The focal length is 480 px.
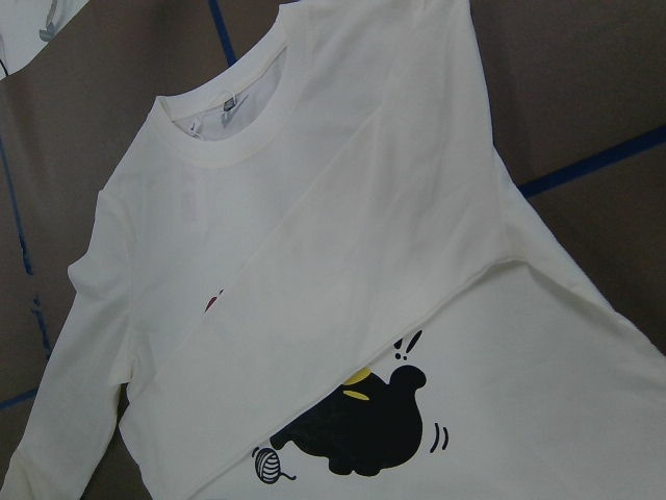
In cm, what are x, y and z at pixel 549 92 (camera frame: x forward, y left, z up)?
(32.3, -14.5, 10.5)

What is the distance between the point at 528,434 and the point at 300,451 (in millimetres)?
194

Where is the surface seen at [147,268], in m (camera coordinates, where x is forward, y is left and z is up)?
(0.518, 0.202, -0.021)

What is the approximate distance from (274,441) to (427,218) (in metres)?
0.246

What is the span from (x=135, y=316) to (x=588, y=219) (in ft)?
1.473

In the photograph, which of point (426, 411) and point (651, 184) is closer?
point (651, 184)

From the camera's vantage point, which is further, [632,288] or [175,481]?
[175,481]

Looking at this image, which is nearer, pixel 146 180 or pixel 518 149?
pixel 518 149

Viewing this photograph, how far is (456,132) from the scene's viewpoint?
1.162ft

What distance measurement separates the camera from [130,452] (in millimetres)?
536

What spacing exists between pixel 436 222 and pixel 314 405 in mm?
189

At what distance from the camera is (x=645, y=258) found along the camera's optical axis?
29.8cm

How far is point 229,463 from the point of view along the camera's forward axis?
1.521 feet

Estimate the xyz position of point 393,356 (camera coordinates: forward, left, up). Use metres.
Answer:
(0.378, -0.047, -0.085)

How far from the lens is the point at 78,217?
576mm

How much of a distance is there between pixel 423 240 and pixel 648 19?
198mm

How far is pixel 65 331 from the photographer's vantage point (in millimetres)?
591

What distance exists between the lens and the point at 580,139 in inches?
12.40

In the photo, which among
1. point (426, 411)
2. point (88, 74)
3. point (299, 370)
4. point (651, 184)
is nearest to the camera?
point (651, 184)

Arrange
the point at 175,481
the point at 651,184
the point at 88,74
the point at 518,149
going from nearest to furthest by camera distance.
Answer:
the point at 651,184
the point at 518,149
the point at 175,481
the point at 88,74

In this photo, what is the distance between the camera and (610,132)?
0.306 meters

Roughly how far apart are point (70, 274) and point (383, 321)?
0.409 metres

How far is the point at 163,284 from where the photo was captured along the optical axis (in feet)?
1.661
